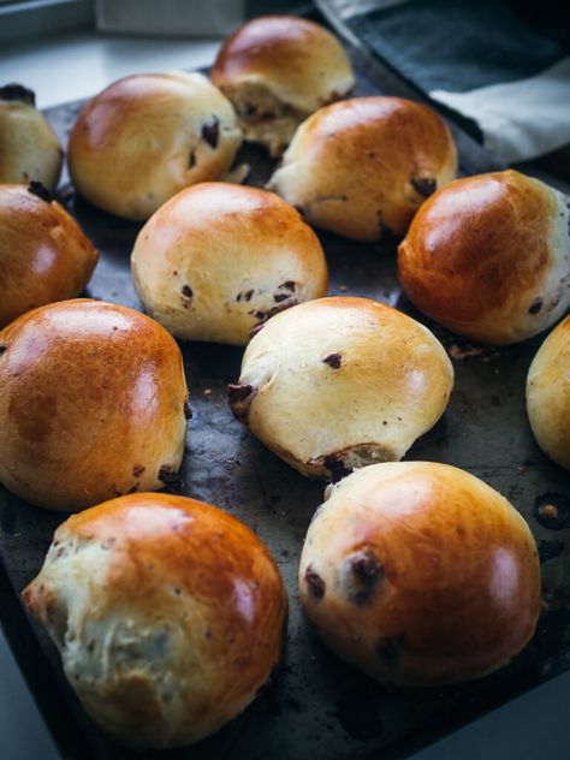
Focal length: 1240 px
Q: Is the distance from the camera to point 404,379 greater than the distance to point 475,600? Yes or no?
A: Yes
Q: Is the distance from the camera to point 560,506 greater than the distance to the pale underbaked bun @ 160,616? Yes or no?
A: Yes
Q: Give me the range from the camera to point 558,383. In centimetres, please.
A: It's roughly 49.5 centimetres from the lens.
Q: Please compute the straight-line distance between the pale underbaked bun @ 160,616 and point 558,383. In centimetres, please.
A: Somewhere around 19.8 centimetres.
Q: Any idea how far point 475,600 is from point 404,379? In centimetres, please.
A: Estimated: 10.6 centimetres.
